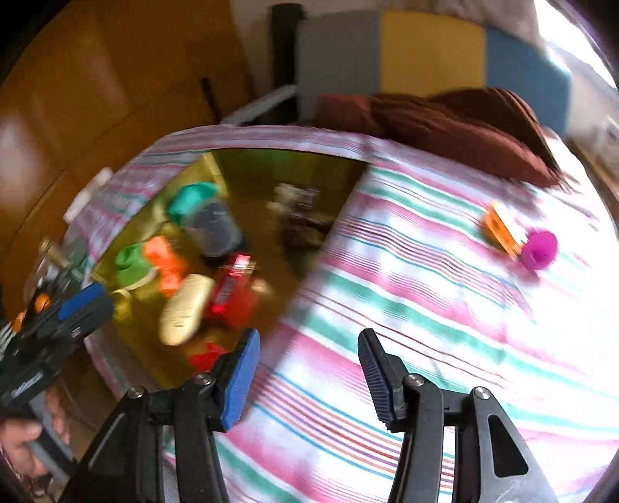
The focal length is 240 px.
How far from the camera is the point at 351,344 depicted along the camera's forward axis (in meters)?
0.182

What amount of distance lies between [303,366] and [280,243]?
0.133 m

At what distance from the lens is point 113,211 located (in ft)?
1.397

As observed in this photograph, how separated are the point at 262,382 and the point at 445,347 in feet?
0.503

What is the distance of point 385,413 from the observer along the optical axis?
0.068m

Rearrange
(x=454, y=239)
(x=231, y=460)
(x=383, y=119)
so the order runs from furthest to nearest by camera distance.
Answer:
(x=383, y=119) > (x=454, y=239) > (x=231, y=460)

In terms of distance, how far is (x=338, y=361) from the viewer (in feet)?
0.577

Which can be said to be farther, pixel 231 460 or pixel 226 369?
pixel 231 460

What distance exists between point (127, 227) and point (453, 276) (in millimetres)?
408

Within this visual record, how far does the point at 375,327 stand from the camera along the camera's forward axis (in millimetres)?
188

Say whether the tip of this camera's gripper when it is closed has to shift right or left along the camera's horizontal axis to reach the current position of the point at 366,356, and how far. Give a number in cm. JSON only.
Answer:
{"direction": "right", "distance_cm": 2.5}

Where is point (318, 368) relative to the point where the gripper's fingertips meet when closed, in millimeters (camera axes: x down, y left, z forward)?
(40, -6, 45)

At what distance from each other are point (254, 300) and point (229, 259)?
0.048 metres

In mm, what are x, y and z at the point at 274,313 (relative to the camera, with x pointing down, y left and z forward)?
(38, 30, 209)

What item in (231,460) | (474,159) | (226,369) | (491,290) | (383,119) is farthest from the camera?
(383,119)

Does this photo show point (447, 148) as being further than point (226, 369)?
Yes

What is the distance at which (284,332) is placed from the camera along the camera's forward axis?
19.5cm

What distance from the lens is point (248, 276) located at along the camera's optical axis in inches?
8.75

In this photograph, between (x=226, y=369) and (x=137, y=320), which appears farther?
(x=137, y=320)

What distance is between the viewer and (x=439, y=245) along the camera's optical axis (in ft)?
0.741

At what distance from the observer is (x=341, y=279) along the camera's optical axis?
21.7 cm

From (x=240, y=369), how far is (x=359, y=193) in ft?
0.838

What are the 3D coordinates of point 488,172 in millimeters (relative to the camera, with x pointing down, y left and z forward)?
(-165, -301, 289)

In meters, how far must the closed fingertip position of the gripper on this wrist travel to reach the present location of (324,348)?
0.061

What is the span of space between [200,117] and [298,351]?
1288 mm

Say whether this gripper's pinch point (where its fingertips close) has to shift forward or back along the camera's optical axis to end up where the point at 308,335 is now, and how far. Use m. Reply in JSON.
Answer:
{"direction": "forward", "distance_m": 0.062}

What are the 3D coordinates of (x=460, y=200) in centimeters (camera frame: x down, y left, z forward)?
(-9.4, -20.3, 26.1)
